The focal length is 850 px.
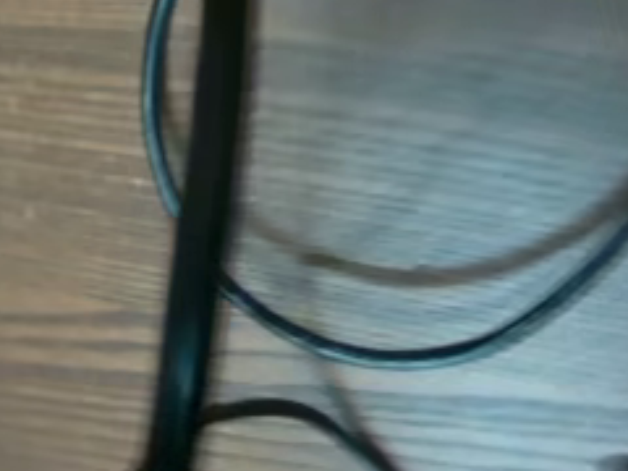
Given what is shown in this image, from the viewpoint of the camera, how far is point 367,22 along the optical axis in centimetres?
19.4

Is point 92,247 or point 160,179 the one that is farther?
point 92,247

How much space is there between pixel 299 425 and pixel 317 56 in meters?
0.123

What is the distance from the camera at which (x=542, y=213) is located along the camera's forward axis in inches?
8.17

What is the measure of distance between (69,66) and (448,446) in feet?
0.504

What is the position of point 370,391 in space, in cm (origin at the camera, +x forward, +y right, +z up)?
(25.5, 1.6, -4.5)

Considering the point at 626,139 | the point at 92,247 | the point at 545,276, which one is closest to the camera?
the point at 626,139

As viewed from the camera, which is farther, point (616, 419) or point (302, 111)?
point (616, 419)

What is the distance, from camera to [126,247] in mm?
252

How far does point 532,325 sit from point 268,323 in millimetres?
74

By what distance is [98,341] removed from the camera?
0.910 ft

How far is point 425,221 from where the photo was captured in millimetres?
218

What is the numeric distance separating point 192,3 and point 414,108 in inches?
2.34

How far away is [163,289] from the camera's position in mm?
258

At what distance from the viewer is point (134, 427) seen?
0.970ft

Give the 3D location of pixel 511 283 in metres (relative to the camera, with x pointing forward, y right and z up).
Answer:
(0.220, 0.049, -0.012)

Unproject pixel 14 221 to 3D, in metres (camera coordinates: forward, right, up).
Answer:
(0.260, -0.094, 0.004)

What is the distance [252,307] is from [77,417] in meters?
0.095

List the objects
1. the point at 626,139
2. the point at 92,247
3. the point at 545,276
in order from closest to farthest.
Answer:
the point at 626,139
the point at 545,276
the point at 92,247

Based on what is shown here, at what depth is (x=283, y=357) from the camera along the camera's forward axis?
0.842 feet

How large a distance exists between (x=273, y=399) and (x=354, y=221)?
74mm

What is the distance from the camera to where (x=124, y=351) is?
0.277 m

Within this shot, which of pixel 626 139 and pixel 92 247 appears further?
pixel 92 247
